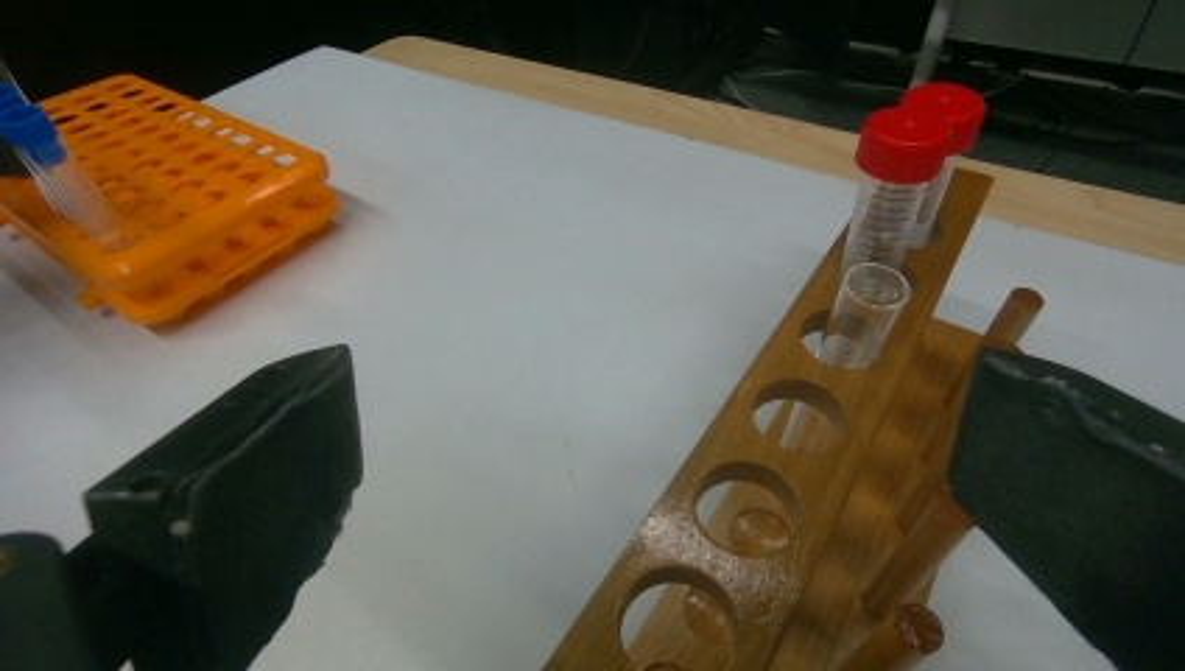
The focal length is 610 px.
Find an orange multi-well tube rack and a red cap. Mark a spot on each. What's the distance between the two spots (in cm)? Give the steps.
Orange multi-well tube rack: at (216, 188), depth ≈ 31.9 cm
Red cap: at (904, 146), depth ≈ 14.6 cm
Gap across the image ≈ 27.6 cm
Depth gap = 31.9 - 14.6 = 17.3 cm
Straight-line distance = sqrt(gap across the image^2 + depth gap^2) = sqrt(27.6^2 + 17.3^2) = 32.6 cm
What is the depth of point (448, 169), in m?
0.409
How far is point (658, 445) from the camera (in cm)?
24.5
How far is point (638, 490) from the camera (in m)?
0.231
